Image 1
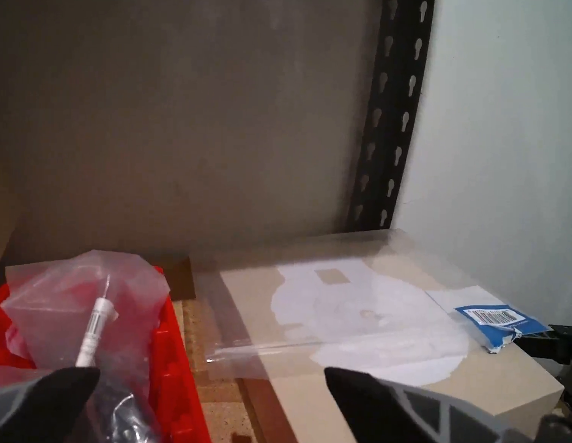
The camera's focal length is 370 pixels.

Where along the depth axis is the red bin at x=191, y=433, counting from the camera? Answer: Its depth is about 12.8 centimeters.
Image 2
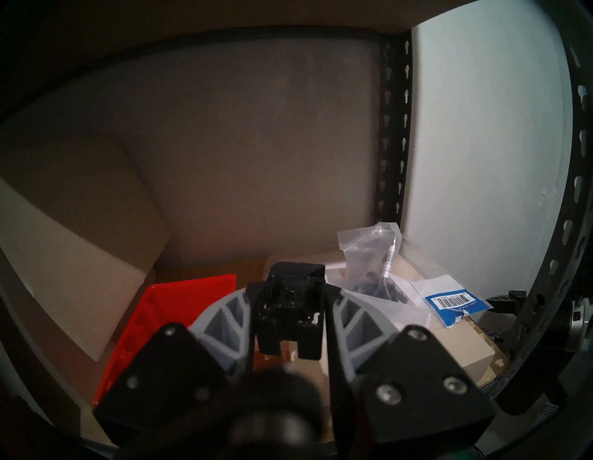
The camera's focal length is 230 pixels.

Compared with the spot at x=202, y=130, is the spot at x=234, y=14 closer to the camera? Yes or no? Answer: yes
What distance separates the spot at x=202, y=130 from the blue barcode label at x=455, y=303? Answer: Around 40.6 centimeters, point to point.
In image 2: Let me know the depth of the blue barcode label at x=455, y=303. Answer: 21.9 centimeters or so.
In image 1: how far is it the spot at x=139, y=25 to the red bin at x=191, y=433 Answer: About 33.7 centimeters apart.
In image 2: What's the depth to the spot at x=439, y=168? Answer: The spot at x=439, y=168 sits about 42.9 centimeters away.
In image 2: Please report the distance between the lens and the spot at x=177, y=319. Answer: Roughly 25.8 centimeters.
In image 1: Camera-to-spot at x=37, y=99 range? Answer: That's 30.3 centimeters.
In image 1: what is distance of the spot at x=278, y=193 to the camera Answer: Estimated at 44.7 centimeters.
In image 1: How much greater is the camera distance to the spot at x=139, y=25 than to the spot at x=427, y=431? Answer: Depth difference is 24.6 centimeters.
